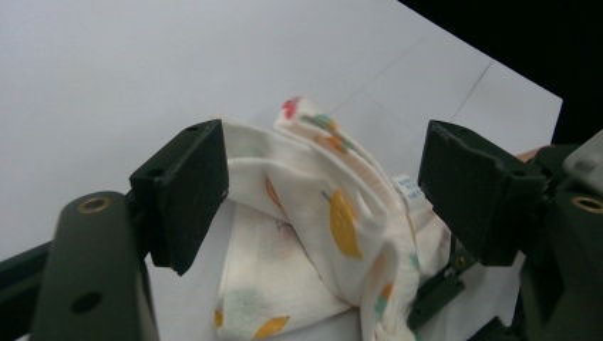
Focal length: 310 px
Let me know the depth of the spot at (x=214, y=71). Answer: about 27.3 cm
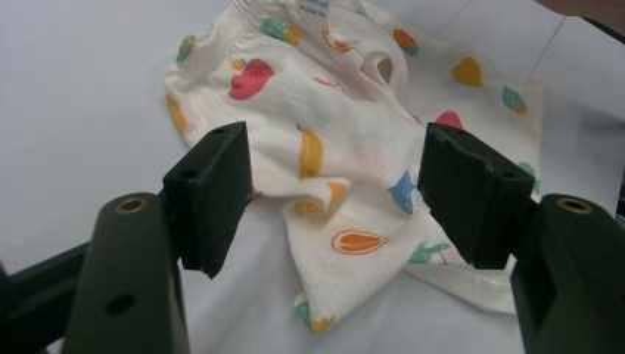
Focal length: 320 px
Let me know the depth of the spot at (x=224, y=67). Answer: about 20.3 cm
